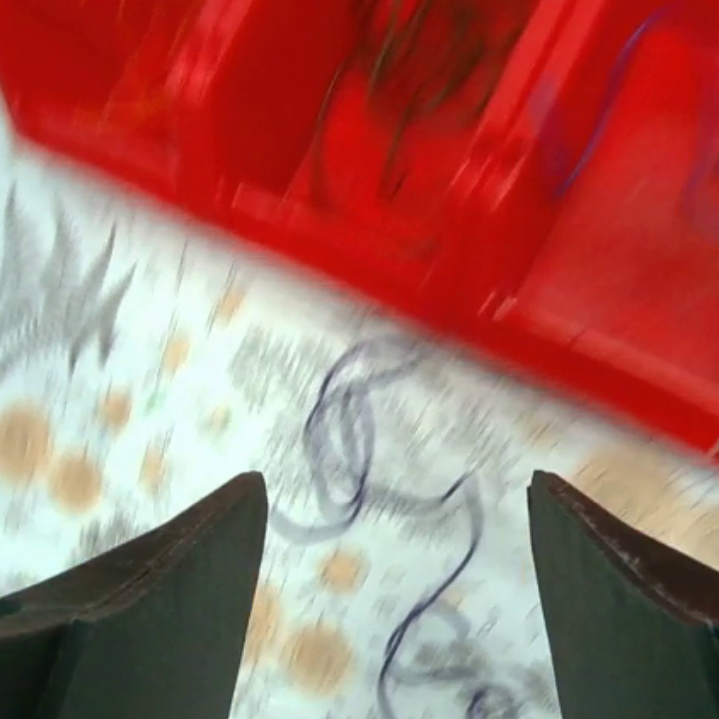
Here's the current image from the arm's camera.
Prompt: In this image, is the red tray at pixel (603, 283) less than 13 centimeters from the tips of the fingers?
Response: no

